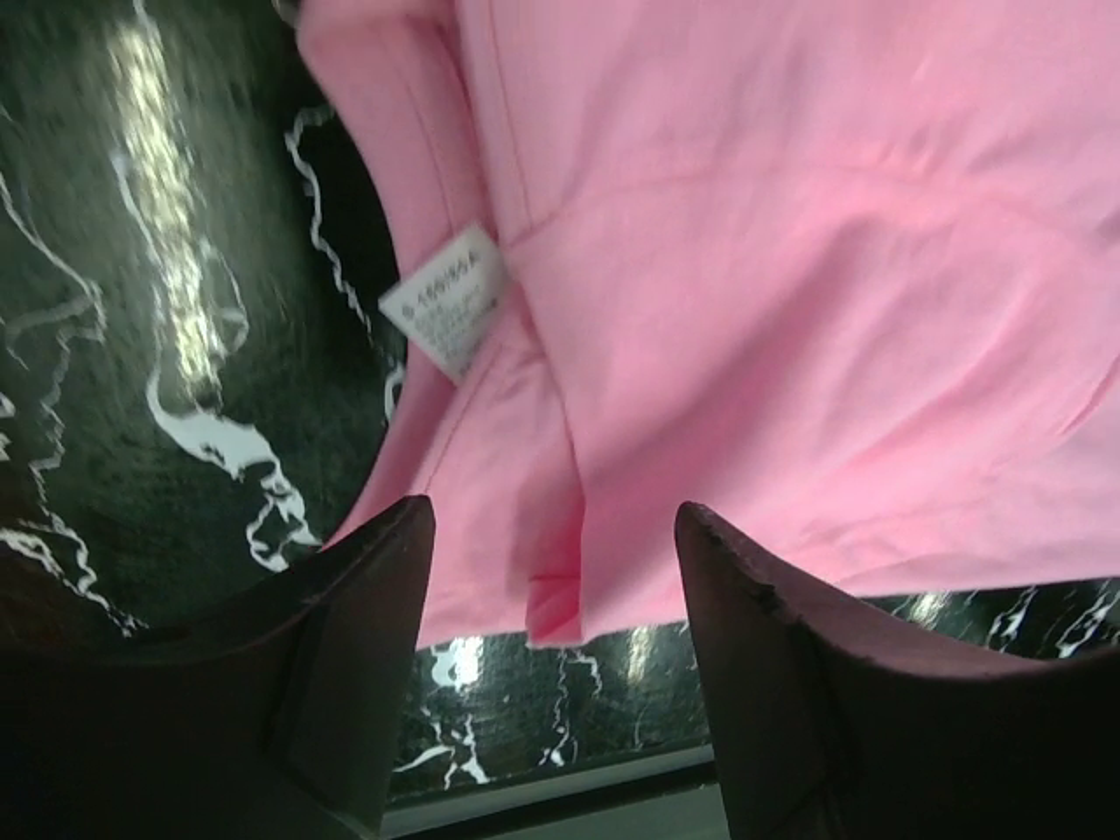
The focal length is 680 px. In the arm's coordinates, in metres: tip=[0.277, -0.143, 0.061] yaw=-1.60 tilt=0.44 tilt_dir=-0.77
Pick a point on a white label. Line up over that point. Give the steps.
White label: pixel (443, 303)
Spot straight below the gripper: (515, 435)
Gap right in the picture ≈ -0.015 m
Gap up in the picture ≈ 0.034 m
Picture right, in the arm's axes = (cos(yaw), sin(yaw)) = (cos(-1.60), sin(-1.60)) = (-0.029, -1.000)
Picture up, in the arm's axes = (-sin(yaw), cos(yaw)) = (1.000, -0.029)
Move = gap right × picture right + gap up × picture up = -0.015 × (-0.029, -1.000) + 0.034 × (1.000, -0.029) = (0.034, 0.014) m
New position = tip + move = (0.277, -0.143) + (0.034, 0.014) = (0.311, -0.129) m
Distance to move = √(0.034² + 0.014²) = 0.037 m
Lined up before the move (within 0.02 m)? 0.037 ≥ 0.02, so no
